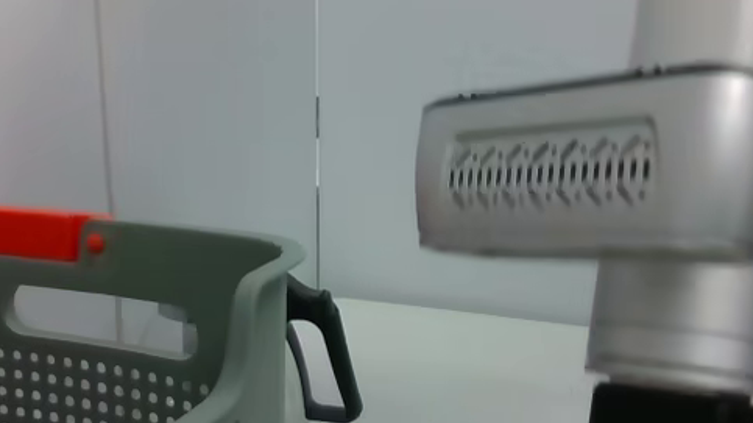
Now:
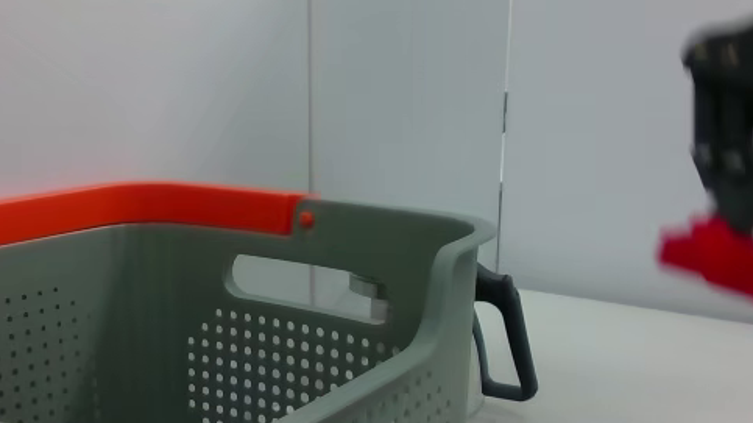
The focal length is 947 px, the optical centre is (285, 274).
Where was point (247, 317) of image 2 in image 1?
[33, 357]
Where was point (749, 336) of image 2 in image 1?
[561, 336]
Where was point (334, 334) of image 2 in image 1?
[134, 373]
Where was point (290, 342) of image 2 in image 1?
[85, 384]
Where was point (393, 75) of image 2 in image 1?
[198, 78]
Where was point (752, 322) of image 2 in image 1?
[563, 321]
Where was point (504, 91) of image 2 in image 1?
[315, 94]
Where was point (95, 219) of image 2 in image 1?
out of view
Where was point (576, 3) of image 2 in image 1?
[382, 5]
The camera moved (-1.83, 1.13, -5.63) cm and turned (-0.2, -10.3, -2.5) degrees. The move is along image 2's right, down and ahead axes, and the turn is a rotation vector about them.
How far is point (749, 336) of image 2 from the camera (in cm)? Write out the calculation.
Match in image 1: (561, 336)
Lens distortion: small
Corrected for the turn = (561, 336) rotated by (0.2, 10.3, 2.5) degrees = (755, 354)
Disparity in y = 354 - 336 = 18 px
Pixels from centre = 354 - 274 = 80 px
Depth = (focal length · move down - pixels from centre · move ahead) / disparity = (947 · 1.13 - 80 · (-5.63)) / 18 = (1070.11 - (-450.4)) / 18 = 1520.51 / 18 = 84.5 cm
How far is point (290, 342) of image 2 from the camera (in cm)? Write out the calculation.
Match in image 1: (85, 384)
Lens distortion: small
Corrected for the turn = (85, 384) rotated by (0.2, 10.3, 2.5) degrees = (254, 373)
Disparity in x = 254 - 290 = -36 px
Pixels from centre = 254 - 285 = -31 px
Depth = (focal length · move right - pixels from centre · move ahead) / disparity = (947 · (-1.83) - (-31) · (-5.63)) / (-36) = (-1733.01 - 174.53) / (-36) = -1907.54 / (-36) = 53.0 cm
